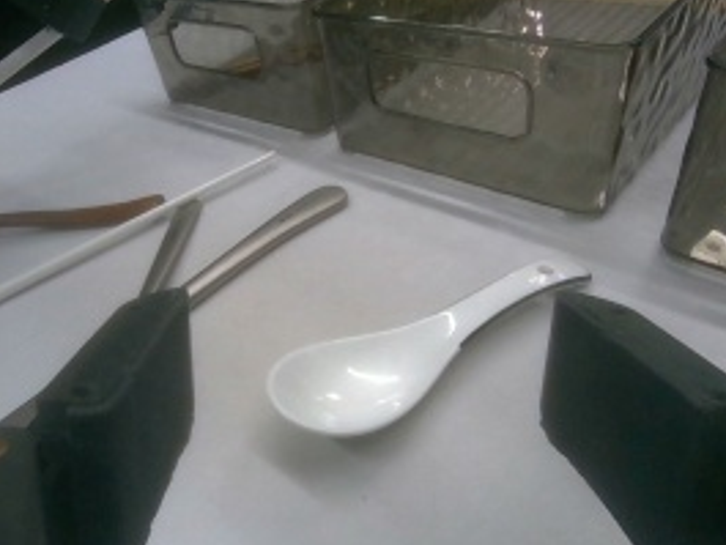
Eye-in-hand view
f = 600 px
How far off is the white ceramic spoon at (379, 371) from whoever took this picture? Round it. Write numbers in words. twenty centimetres
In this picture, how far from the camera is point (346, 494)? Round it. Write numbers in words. eighteen centimetres
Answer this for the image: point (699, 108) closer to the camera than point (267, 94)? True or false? true
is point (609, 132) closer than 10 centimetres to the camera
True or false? false
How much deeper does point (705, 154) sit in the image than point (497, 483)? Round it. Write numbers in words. three centimetres
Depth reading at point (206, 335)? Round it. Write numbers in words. twenty-four centimetres
